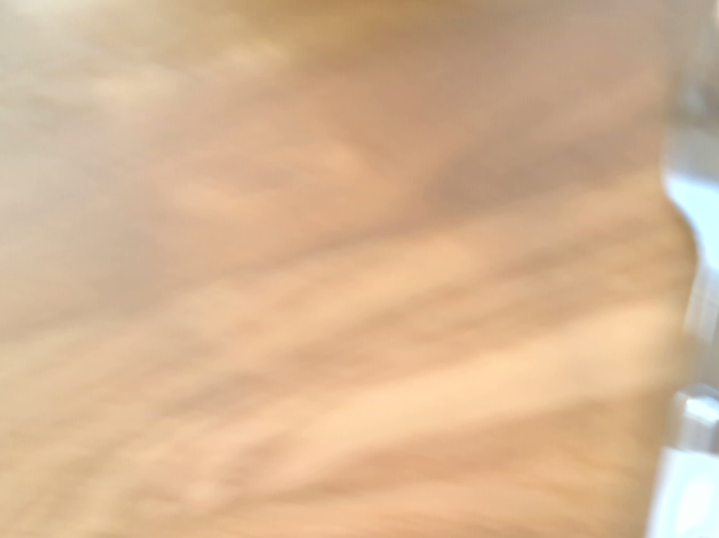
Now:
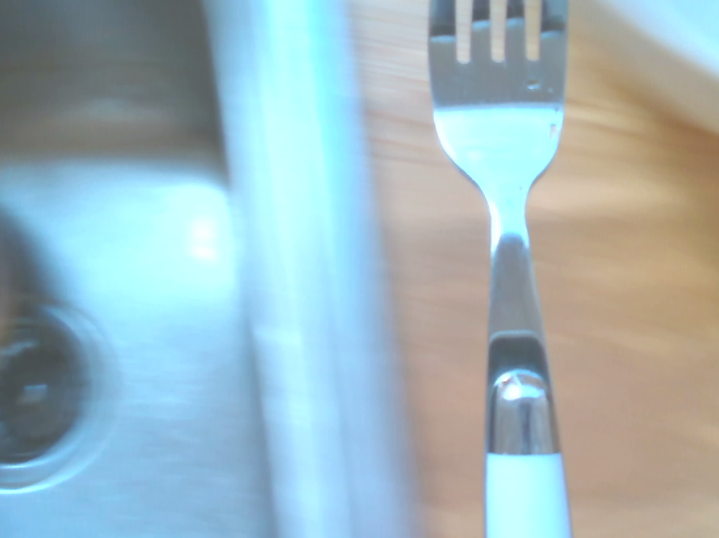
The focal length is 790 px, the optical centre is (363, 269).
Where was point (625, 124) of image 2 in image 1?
out of view
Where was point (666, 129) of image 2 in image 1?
out of view
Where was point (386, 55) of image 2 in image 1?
out of view
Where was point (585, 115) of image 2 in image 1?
out of view
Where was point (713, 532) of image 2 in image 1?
[255, 337]
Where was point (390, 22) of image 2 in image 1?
out of view
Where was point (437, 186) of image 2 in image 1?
out of view
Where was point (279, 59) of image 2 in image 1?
out of view
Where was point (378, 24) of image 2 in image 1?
out of view
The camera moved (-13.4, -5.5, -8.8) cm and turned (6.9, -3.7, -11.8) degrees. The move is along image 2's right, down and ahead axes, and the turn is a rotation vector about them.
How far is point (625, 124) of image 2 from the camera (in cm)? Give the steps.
Match in image 1: out of view, so can't triangulate
Estimated depth ≈ 29.3 cm
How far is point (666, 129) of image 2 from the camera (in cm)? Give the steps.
Match in image 1: out of view, so can't triangulate
Estimated depth ≈ 29.3 cm
